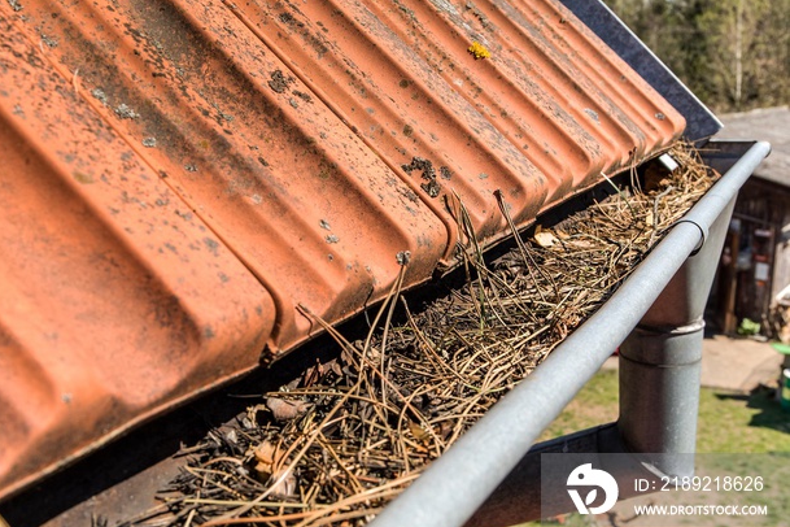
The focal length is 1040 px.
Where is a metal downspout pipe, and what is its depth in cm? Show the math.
Position in the image: (670, 361)
Endpoints: (657, 467), (734, 195)
Apparent span = sqrt((734 - 657)**2 + (467 - 195)**2) = 283 px
Actual span ~ 29.0 cm
Depth = focal length * actual span / apparent span = 1040 * 29.0 / 283 = 106.6 cm
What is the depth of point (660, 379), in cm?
107.5
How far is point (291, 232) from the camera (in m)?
0.714
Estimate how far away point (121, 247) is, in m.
0.636
